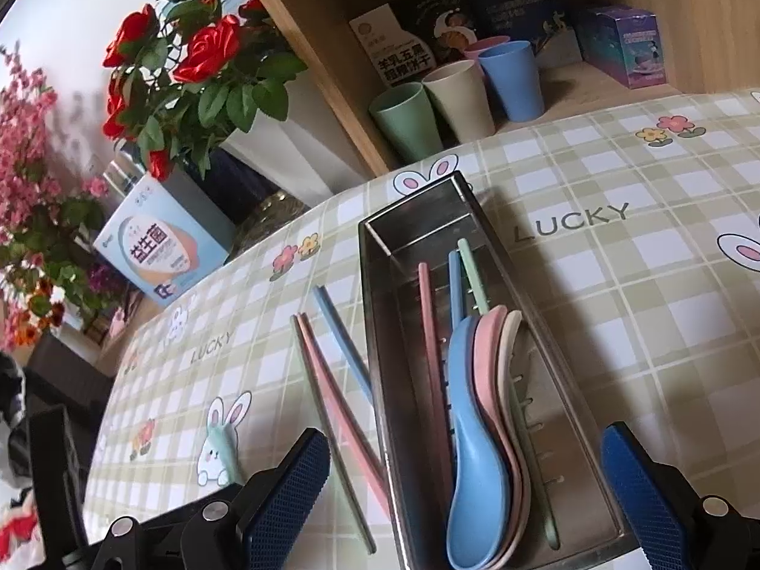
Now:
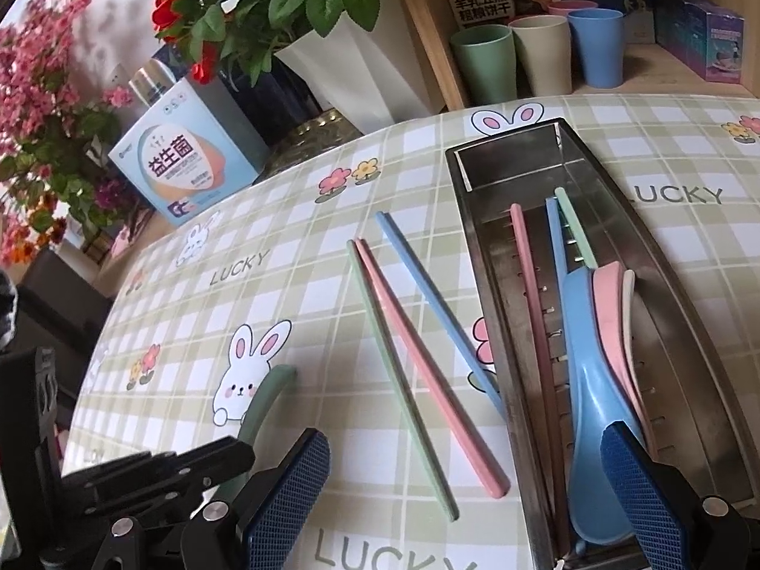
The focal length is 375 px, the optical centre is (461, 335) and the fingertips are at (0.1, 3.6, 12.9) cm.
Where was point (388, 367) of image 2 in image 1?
[321, 426]
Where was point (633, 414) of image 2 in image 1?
[502, 453]
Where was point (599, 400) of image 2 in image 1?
[472, 442]
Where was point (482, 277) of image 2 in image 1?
[372, 343]
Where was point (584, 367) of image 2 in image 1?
[459, 413]
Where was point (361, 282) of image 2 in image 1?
[301, 353]
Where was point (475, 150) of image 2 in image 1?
[384, 218]
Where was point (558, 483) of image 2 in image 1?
[440, 519]
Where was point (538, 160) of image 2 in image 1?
[446, 214]
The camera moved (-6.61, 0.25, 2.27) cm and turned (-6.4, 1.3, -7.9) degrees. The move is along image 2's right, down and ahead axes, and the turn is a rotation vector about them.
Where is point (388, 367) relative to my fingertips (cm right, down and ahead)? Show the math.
In image 1: (321, 426)
Lens distortion: too large to triangulate
Estimated depth ~ 22.2 cm
Right of the camera = (x - centre x) * depth / focal length = (388 - 461) * 22.2 / 375 = -4.3 cm
Down from the camera = (y - centre y) * depth / focal length = (367 - 335) * 22.2 / 375 = 1.9 cm
From the fingertips = (right, down, depth) - fingertips = (-4.3, 1.9, 22.2) - (0.1, 3.6, 12.9) = (-4.4, -1.7, 9.3) cm
Would closing now pinch that exact spot? no
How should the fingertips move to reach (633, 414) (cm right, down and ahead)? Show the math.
In image 1: (502, 453)
Lens distortion: too large to triangulate
Estimated depth ~ 14.5 cm
Right of the camera ~ 7.3 cm
Down from the camera ~ 3.4 cm
From the fingertips = (right, down, depth) - fingertips = (7.3, 3.4, 14.5) - (0.1, 3.6, 12.9) = (7.2, -0.2, 1.6) cm
Would closing now pinch that exact spot? no
